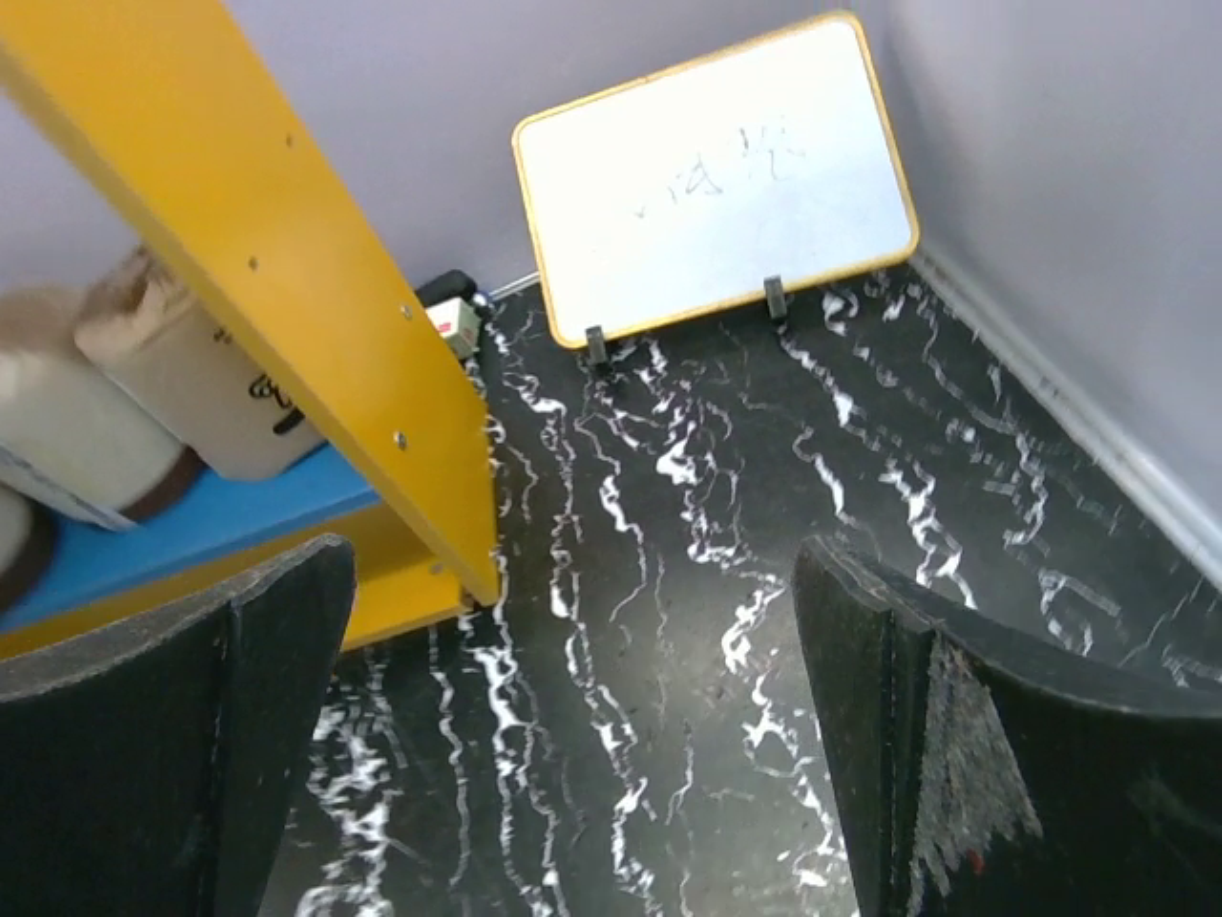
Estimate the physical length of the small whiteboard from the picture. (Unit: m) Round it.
around 0.29 metres
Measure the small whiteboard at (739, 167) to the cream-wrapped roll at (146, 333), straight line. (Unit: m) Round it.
around 0.44 metres
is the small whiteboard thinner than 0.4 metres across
yes
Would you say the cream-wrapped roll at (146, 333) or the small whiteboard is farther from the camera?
the small whiteboard
